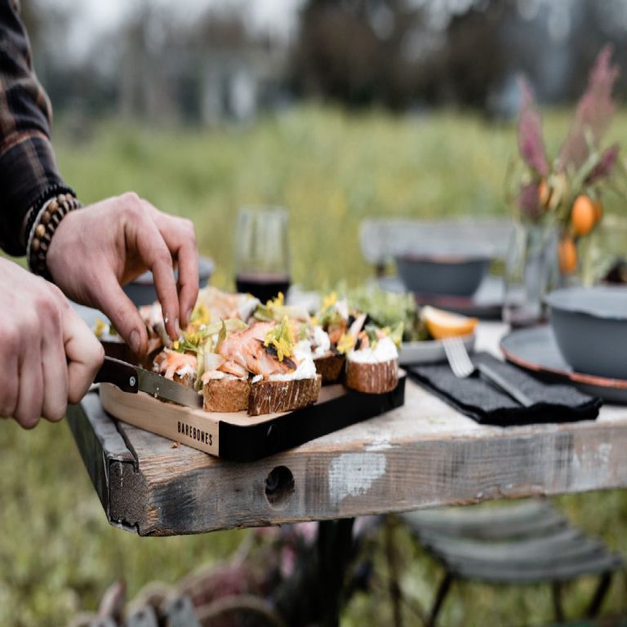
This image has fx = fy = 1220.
(1) Tell me the distance between the flower vase @ <530, 273> and the knife @ <146, 383>. Measure in m. Round it. Leave out the unit.
Solution: 0.8
(2) Estimate the real-world distance between point <402, 416> and the dark napkin @ <500, 402>. Measure in m. Round it. Leave out the unit.
Solution: 0.1
(3) Depth estimate for the dark napkin @ <500, 402>, please. Measure in m. Round it. Leave out the unit.
Solution: 1.4
(4) Guess how far the knife @ <146, 383> is from the lens. Measure in m. Round it. Leave out the unit.
Solution: 1.3
(5) Depth estimate for the flower vase @ <530, 273>, please. Measure in m. Round it. Leave out the unit.
Solution: 1.8
(6) Is it more than 0.8 m from the camera to point <402, 416>? Answer yes or no.
Solution: Yes.
